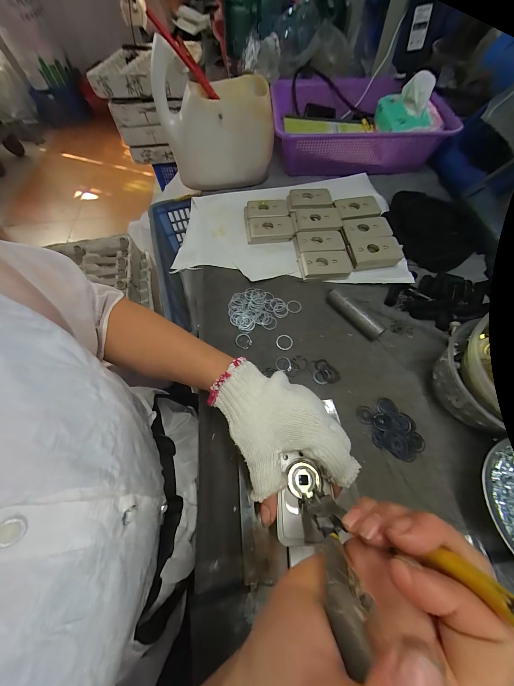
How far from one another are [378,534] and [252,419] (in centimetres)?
11.6

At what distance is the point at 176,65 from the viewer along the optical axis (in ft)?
3.416

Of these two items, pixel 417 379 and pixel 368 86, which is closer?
pixel 417 379

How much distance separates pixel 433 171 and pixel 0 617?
0.795m

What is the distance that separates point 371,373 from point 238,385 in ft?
0.670

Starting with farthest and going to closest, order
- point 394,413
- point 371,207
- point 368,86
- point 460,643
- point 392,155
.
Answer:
point 368,86 > point 392,155 > point 371,207 > point 394,413 > point 460,643

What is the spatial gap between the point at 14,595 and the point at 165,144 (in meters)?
1.656

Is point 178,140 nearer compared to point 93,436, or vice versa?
point 93,436

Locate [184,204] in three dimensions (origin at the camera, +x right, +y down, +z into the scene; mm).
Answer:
(-211, -404, 721)

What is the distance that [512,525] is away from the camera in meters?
0.224

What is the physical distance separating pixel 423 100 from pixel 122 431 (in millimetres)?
724

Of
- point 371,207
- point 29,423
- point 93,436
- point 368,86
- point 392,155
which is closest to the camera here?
point 29,423

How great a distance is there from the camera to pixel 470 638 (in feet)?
0.307

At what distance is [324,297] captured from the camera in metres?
0.391

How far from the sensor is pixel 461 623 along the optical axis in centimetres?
9.6

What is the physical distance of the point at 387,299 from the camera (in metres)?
0.393

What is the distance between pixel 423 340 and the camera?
1.173ft

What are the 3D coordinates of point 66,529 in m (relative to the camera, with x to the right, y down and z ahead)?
(-0.114, 0.111, 0.148)

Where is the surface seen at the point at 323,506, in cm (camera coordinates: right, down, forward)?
(4.9, 12.0, 18.2)

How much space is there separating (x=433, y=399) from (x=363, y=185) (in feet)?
1.473

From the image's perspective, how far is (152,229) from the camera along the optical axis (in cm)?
66.4

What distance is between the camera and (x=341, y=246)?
419 mm

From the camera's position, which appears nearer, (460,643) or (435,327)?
(460,643)
